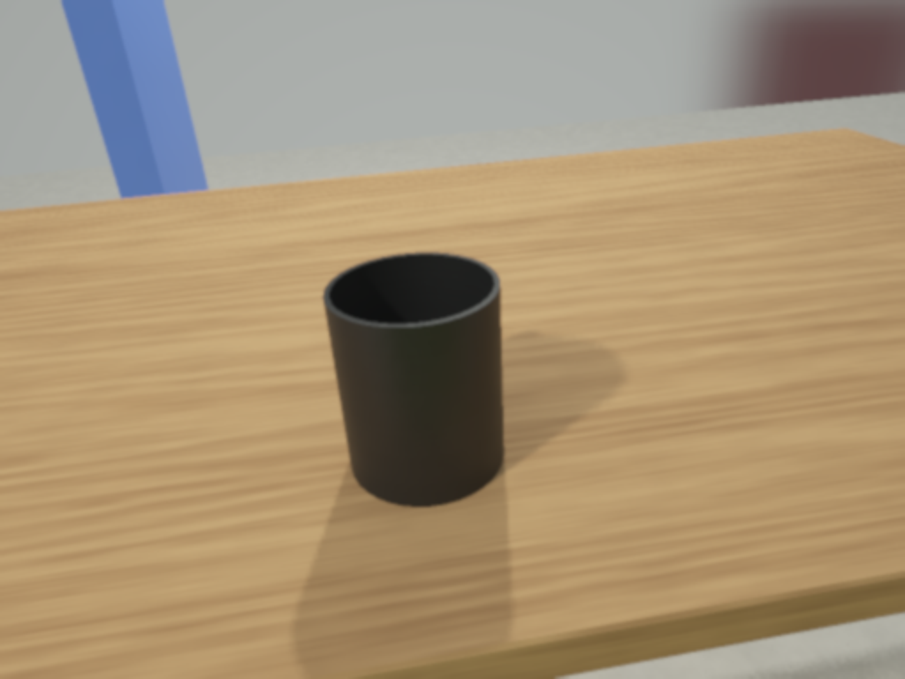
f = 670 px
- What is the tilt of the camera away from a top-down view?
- 61°
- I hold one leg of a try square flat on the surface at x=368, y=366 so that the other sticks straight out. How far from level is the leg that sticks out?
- 0°
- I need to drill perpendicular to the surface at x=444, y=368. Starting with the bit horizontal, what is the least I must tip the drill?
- 0°
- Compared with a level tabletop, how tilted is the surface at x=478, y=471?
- 90°
